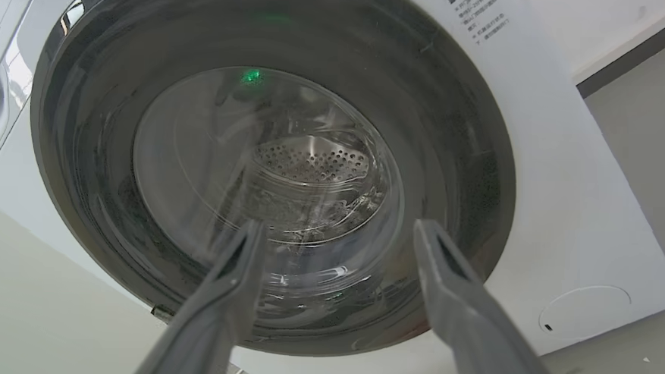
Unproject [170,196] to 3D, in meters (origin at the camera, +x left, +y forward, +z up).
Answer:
(0.204, 0.471, -0.012)

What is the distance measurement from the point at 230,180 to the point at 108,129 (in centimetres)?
14.6

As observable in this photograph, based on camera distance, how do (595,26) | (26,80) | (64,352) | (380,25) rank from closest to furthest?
(380,25)
(26,80)
(595,26)
(64,352)

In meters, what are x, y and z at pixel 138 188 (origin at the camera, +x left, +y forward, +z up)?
(0.231, 0.444, -0.002)

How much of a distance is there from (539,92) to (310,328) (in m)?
0.393

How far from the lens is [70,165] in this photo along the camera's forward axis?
16.09 inches

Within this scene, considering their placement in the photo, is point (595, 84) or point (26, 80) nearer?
point (26, 80)

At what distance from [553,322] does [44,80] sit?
66.6 centimetres

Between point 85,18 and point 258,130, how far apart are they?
0.615 ft

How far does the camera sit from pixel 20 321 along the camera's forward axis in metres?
1.068

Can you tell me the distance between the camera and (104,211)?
0.444m

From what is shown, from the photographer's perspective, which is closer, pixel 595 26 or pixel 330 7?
pixel 330 7

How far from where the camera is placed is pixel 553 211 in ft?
1.350

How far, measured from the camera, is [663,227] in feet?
1.863

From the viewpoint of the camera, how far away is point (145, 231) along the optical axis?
468 mm

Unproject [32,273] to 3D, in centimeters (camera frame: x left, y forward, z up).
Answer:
(84.8, 102.5, -24.3)

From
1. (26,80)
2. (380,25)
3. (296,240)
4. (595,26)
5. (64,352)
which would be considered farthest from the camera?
(64,352)

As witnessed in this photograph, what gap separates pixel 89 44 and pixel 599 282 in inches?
24.40

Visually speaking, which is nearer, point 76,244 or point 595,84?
point 76,244

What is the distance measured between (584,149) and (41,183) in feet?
2.025

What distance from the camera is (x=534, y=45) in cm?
32.4

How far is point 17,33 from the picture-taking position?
38.1 centimetres

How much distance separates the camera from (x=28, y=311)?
1064 millimetres
